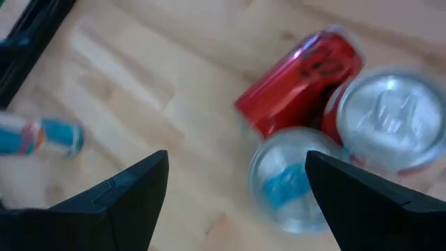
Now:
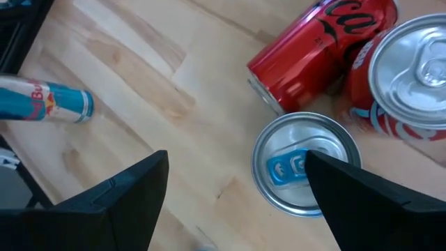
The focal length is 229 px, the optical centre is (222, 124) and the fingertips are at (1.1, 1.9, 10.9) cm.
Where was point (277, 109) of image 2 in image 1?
[261, 143]
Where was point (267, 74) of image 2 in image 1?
[253, 111]
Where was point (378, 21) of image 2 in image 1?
[347, 67]
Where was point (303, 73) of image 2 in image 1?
[284, 110]
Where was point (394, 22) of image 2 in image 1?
[359, 70]
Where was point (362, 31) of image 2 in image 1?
[334, 75]
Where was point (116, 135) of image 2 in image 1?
[105, 170]
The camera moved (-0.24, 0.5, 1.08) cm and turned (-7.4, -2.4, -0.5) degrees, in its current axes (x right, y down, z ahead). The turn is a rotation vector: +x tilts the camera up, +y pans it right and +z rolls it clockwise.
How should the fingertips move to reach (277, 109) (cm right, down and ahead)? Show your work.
In image 1: (261, 143)
Lens distortion: small
Corrected for the turn = (261, 143) rotated by (7.4, 2.4, 0.5) degrees = (271, 114)
Parallax in x = 271 - 277 = -6 px, too small to triangulate
Estimated depth ≈ 21.5 cm
Right of the camera = (x - centre x) × depth / focal length = (277 - 222) × 21.5 / 229 = 5.2 cm
Down from the camera = (y - centre y) × depth / focal length = (109 - 124) × 21.5 / 229 = -1.4 cm
From the fingertips = (right, down, depth) - fingertips = (5.2, -1.4, 21.5) - (1.1, 1.9, 10.9) = (4.1, -3.3, 10.6) cm
Between the fingers? no
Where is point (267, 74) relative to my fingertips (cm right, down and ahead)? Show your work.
In image 1: (253, 111)
Lens distortion: small
Corrected for the turn = (253, 111) rotated by (7.4, 2.4, 0.5) degrees = (264, 81)
Parallax in y = 81 - 74 = 7 px, too small to triangulate
Estimated depth ≈ 19.0 cm
Right of the camera = (x - centre x) × depth / focal length = (267 - 222) × 19.0 / 229 = 3.7 cm
Down from the camera = (y - centre y) × depth / focal length = (74 - 124) × 19.0 / 229 = -4.1 cm
From the fingertips = (right, down, depth) - fingertips = (3.7, -4.1, 19.0) - (1.1, 1.9, 10.9) = (2.6, -6.0, 8.1) cm
Between the fingers? no
